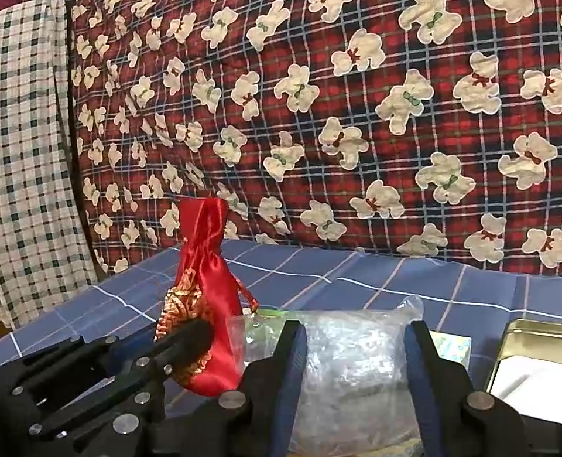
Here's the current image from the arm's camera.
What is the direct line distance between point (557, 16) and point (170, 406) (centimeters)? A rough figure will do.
57

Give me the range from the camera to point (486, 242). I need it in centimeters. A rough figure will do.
43

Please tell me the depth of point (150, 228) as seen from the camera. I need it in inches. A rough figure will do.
35

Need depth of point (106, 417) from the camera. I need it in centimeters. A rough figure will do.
11

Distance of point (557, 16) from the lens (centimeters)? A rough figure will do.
26

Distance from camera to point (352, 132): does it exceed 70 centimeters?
no

